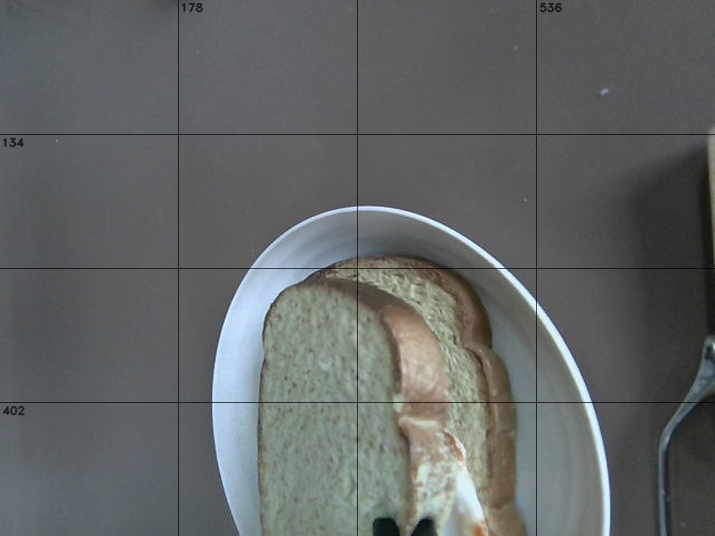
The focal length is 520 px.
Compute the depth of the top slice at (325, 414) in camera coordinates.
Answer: 6.0 inches.
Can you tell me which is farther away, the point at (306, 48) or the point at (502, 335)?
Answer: The point at (306, 48).
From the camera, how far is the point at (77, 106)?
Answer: 17.6 inches.
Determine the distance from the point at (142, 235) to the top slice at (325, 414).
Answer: 11.2 inches.
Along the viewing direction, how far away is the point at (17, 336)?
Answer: 21.8 inches.
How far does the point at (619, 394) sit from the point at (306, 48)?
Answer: 8.6 inches.
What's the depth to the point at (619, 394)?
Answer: 7.1 inches.
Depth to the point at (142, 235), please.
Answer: 15.0 inches.
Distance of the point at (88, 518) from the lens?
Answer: 17.9 inches.
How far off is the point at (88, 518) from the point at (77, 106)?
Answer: 14.2 inches.
